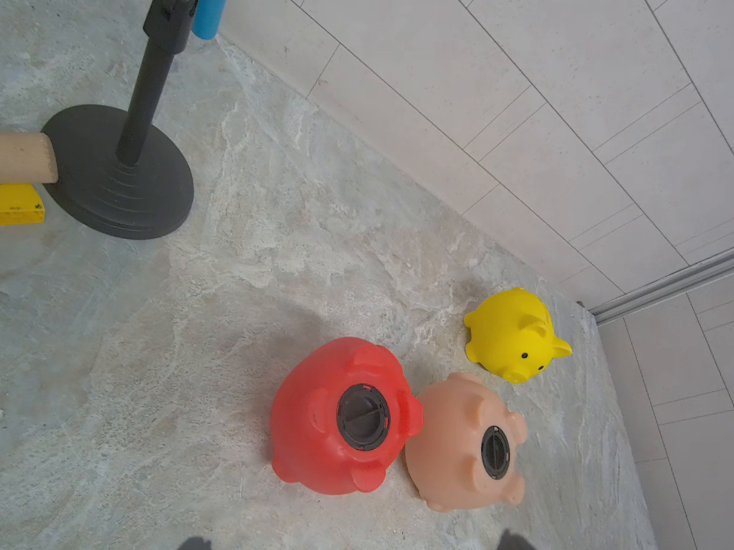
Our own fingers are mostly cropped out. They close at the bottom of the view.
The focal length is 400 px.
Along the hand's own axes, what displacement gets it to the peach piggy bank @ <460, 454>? right: 8.8 cm / down: 16.0 cm / forward: 19.3 cm
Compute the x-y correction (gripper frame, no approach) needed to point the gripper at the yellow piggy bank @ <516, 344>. right: 19.5 cm / down: 15.7 cm
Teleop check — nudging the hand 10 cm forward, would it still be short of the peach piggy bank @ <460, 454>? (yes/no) yes
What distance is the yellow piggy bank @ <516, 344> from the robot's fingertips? 44.1 cm
